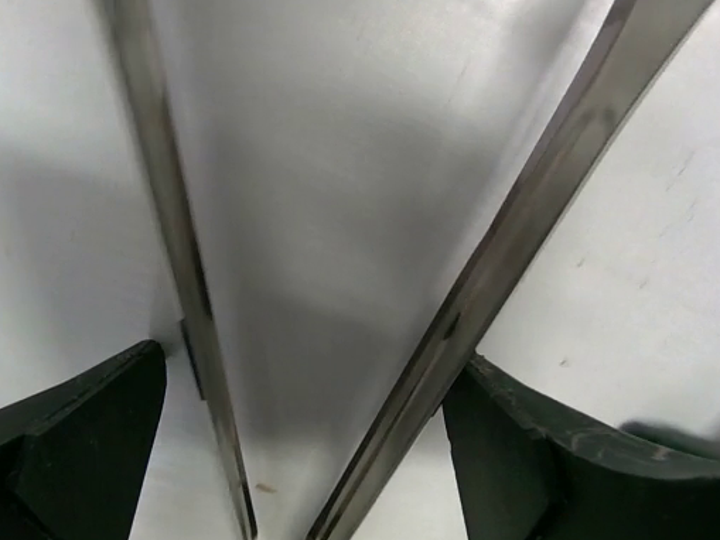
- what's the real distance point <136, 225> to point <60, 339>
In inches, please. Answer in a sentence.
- Going straight from point <136, 225> to point <60, 339> covers 1.7 in.
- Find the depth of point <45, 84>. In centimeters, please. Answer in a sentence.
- The camera is separated from point <45, 84> by 10.8 cm.
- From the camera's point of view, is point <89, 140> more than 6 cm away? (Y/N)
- Y
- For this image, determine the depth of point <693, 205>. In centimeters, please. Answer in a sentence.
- Point <693, 205> sits 13.0 cm from the camera.
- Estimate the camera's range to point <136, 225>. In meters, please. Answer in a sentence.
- In this image, the depth of point <136, 225> is roughly 0.126 m.
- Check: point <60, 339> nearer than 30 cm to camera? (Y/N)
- Y
